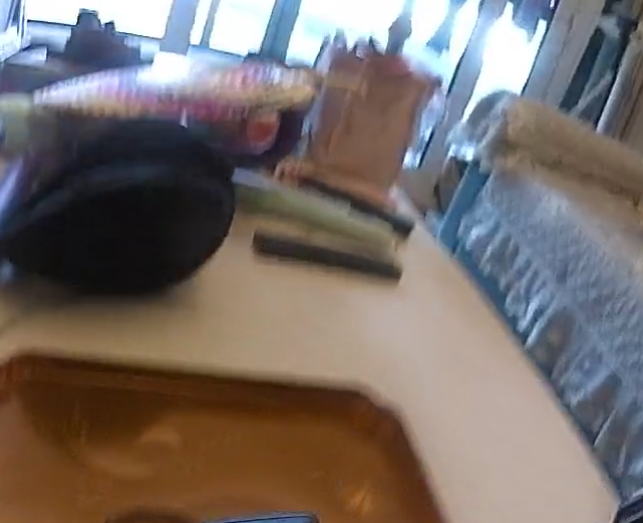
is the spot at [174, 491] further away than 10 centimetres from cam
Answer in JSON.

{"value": true}

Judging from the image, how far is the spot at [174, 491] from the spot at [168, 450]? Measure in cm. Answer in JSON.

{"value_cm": 2.8}

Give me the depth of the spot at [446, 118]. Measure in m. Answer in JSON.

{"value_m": 2.336}

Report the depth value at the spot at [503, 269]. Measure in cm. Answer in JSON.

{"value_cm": 151.1}

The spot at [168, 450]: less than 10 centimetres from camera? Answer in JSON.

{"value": false}

